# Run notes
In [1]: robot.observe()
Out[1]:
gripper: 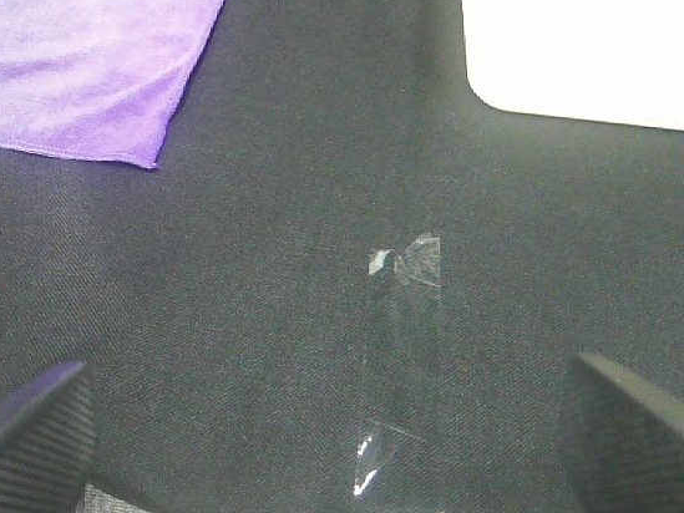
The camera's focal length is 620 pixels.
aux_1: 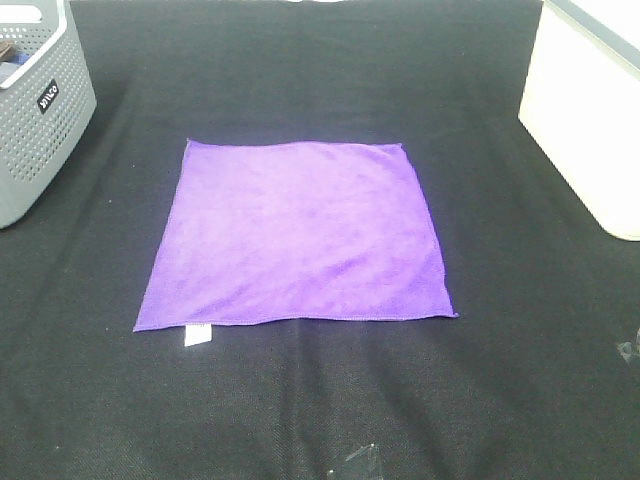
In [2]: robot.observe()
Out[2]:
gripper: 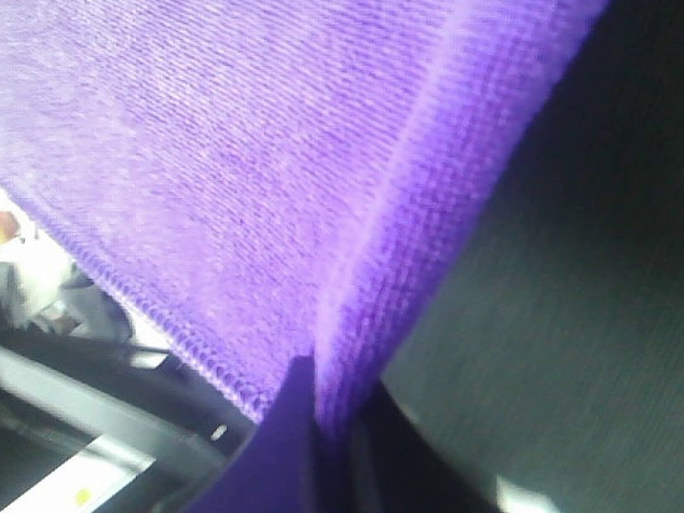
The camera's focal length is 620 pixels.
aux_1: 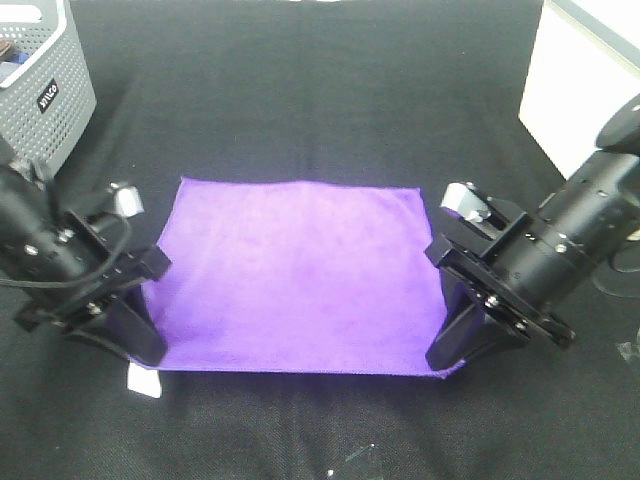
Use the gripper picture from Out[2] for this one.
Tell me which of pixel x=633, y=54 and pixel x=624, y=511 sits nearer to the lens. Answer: pixel x=633, y=54
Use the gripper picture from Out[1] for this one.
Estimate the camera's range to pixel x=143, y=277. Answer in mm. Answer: 360
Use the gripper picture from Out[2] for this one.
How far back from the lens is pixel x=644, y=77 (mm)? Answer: 120
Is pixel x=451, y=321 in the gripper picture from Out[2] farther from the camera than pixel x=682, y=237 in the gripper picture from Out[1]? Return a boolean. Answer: False
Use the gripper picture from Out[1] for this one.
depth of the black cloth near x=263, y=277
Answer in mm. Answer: 368
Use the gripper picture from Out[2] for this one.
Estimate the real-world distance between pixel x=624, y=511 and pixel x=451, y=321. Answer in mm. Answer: 74
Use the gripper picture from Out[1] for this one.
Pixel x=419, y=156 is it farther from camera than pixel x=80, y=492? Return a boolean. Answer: True
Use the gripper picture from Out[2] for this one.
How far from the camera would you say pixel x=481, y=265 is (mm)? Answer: 170
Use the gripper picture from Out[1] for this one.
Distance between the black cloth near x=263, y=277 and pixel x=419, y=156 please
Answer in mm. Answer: 141
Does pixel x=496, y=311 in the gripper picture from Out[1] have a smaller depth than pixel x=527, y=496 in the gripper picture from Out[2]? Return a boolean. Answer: False
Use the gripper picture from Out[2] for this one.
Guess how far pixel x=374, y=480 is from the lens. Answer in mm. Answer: 77
